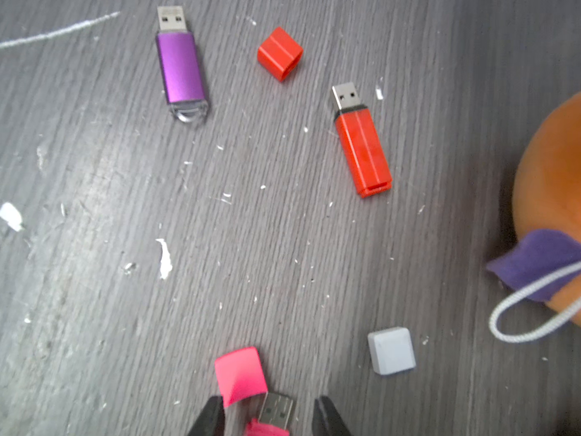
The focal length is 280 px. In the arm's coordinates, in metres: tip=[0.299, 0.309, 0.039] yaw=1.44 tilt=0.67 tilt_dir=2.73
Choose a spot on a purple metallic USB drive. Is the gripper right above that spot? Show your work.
Purple metallic USB drive: at (185, 94)
Where the gripper would land: (266, 392)
Gap right in the picture ≈ -0.039 m
Gap up in the picture ≈ 0.119 m
Picture right, in the arm's axes = (cos(yaw), sin(yaw)) = (cos(1.44), sin(1.44)) = (0.130, 0.991)
Picture up, in the arm's axes = (-sin(yaw), cos(yaw)) = (-0.991, 0.130)
Move = gap right × picture right + gap up × picture up = -0.039 × (0.130, 0.991) + 0.119 × (-0.991, 0.130) = (-0.123, -0.023) m
Goal = tip + move = (0.299, 0.309) + (-0.123, -0.023) = (0.176, 0.286) m
Distance to move = √((-0.123)² + (-0.023)²) = 0.125 m
Lined up (within 0.02 m)? 0.125 ≥ 0.02, so no
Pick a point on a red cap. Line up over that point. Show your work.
Red cap: at (278, 50)
Where the gripper would land: (266, 392)
Gap right in the picture ≈ 0.003 m
Gap up in the picture ≈ 0.146 m
Picture right, in the arm's axes = (cos(yaw), sin(yaw)) = (cos(1.44), sin(1.44)) = (0.130, 0.991)
Picture up, in the arm's axes = (-sin(yaw), cos(yaw)) = (-0.991, 0.130)
Move = gap right × picture right + gap up × picture up = 0.003 × (0.130, 0.991) + 0.146 × (-0.991, 0.130) = (-0.144, 0.022) m
Goal = tip + move = (0.299, 0.309) + (-0.144, 0.022) = (0.155, 0.331) m
Distance to move = √((-0.144)² + 0.022²) = 0.146 m
Lined up already (within 0.02 m)? 0.146 ≥ 0.02, so no
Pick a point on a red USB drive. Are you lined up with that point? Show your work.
Red USB drive: at (359, 137)
Where the gripper would land: (266, 392)
Gap right in the picture ≈ 0.042 m
Gap up in the picture ≈ 0.107 m
Picture right, in the arm's axes = (cos(yaw), sin(yaw)) = (cos(1.44), sin(1.44)) = (0.130, 0.991)
Picture up, in the arm's axes = (-sin(yaw), cos(yaw)) = (-0.991, 0.130)
Move = gap right × picture right + gap up × picture up = 0.042 × (0.130, 0.991) + 0.107 × (-0.991, 0.130) = (-0.101, 0.056) m
Goal = tip + move = (0.299, 0.309) + (-0.101, 0.056) = (0.198, 0.365) m
Distance to move = √((-0.101)² + 0.056²) = 0.115 m
Lined up (within 0.02 m)? 0.115 ≥ 0.02, so no
